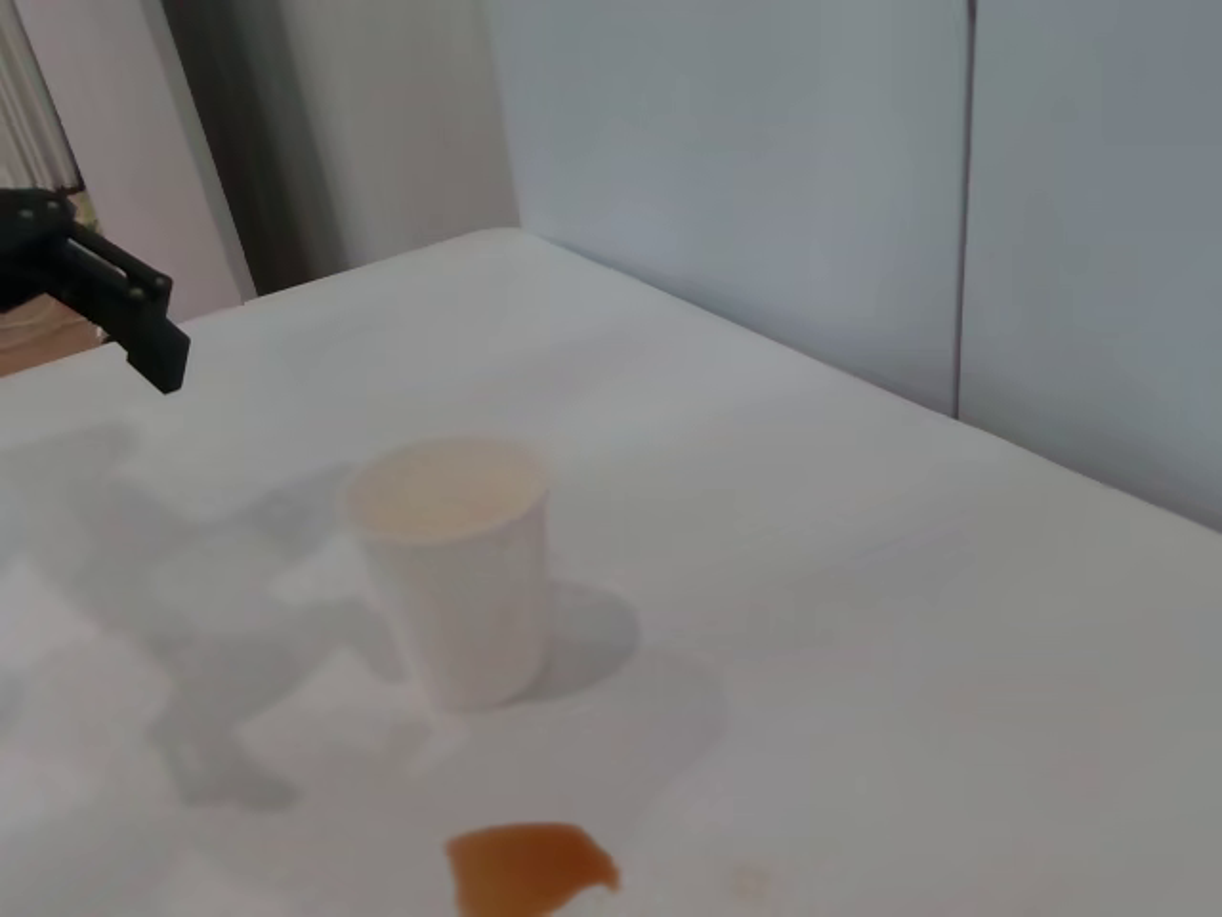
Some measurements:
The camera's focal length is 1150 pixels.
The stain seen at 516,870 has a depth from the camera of 360 millimetres.
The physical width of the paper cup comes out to 61 millimetres.
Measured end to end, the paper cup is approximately 99 millimetres.
